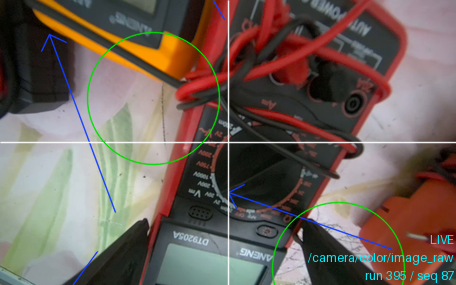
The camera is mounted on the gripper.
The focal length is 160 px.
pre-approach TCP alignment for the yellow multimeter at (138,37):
35 millimetres left; 93 millimetres up
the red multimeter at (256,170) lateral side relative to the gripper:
Right
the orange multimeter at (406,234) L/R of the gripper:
Right
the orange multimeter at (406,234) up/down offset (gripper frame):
9 millimetres down
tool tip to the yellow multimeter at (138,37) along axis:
12 millimetres
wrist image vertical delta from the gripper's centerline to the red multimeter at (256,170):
41 millimetres up
